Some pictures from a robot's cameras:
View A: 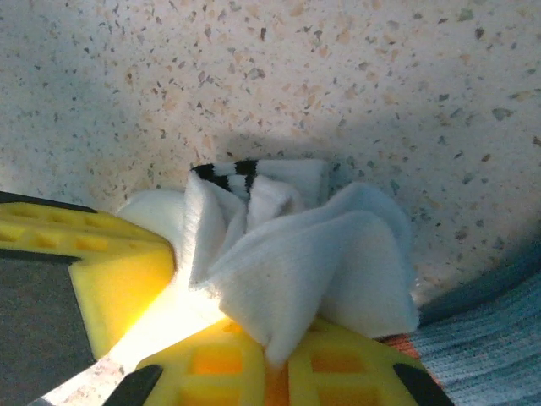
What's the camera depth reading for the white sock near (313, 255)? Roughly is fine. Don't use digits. Three inches
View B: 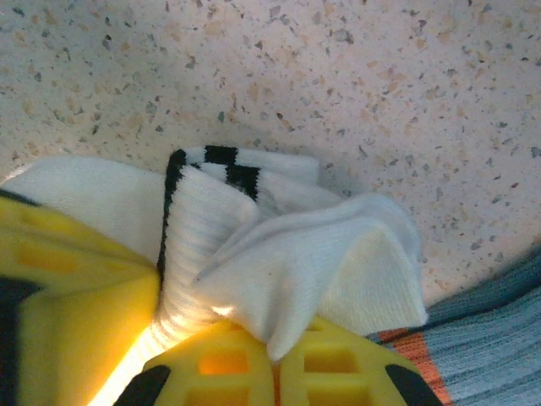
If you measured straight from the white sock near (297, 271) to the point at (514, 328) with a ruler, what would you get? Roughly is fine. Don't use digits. Three inches
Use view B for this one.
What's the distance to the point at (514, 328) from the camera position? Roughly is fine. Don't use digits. Four inches
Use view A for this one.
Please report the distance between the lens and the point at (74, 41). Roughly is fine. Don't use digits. Five inches
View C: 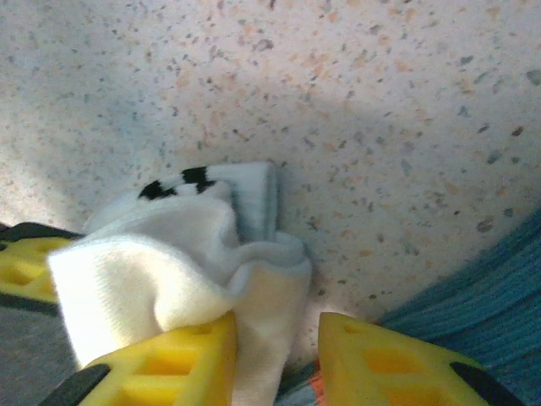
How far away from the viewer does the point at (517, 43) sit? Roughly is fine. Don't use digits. Three inches
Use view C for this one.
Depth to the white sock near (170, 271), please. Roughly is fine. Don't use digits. Three inches
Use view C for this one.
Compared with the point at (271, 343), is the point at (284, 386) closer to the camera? No
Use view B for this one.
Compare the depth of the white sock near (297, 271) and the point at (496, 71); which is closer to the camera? The white sock near (297, 271)
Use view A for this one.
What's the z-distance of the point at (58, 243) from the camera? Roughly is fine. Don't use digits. Four inches
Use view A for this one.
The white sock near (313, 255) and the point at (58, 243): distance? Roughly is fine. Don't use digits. Three inches
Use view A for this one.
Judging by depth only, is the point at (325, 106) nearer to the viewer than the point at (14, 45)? Yes
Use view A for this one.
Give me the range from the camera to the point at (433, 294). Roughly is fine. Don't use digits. Four inches
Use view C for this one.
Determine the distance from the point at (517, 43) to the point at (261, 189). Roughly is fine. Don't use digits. Three inches
